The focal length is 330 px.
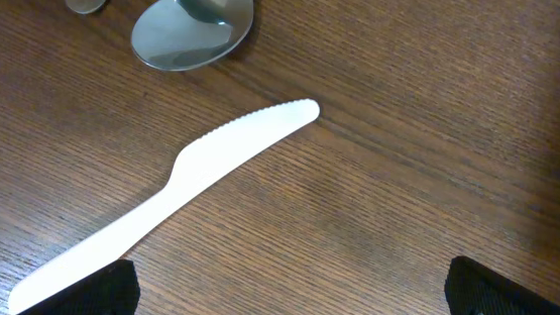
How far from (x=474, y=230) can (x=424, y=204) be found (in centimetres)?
2.8

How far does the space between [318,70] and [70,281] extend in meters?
0.160

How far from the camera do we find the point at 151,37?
0.148 meters

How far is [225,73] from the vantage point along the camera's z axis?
0.549 feet

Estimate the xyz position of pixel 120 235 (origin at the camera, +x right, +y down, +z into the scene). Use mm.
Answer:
(-78, 38, 163)

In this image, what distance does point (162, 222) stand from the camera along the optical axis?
163 millimetres

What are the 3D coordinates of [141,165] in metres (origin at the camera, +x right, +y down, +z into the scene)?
(-0.069, 0.004, 0.166)

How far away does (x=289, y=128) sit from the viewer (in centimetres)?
16.1

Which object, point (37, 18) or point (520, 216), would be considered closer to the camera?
point (520, 216)

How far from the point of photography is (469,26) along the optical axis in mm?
162

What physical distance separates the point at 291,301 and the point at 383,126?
0.097m

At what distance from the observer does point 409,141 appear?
15.9 cm

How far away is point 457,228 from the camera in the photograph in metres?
0.155

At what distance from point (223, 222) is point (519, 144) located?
0.497 feet

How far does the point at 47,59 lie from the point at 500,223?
243mm

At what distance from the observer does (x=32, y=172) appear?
169 millimetres

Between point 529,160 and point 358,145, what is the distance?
0.085 metres

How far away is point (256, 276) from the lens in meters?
0.159

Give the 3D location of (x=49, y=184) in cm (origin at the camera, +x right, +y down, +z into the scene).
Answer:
(-11.5, 1.3, 16.8)
